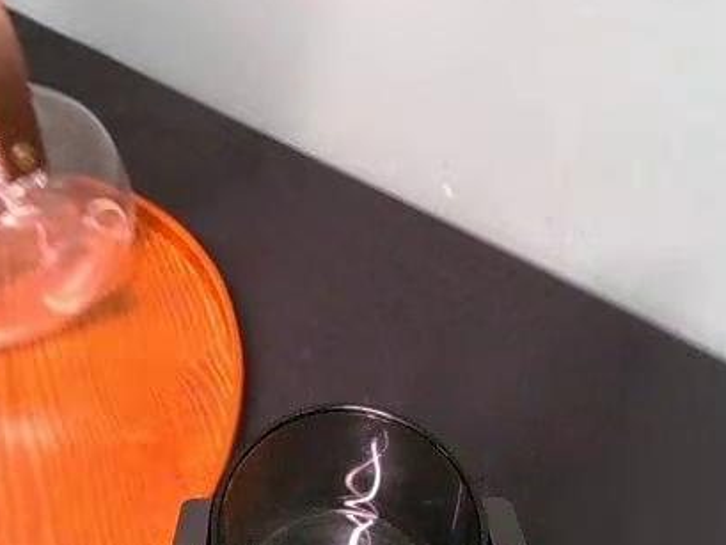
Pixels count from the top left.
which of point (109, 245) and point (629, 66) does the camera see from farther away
Point (629, 66) lies farther out.

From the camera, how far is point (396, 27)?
0.384m or so.

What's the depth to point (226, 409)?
I'd say 0.296m.

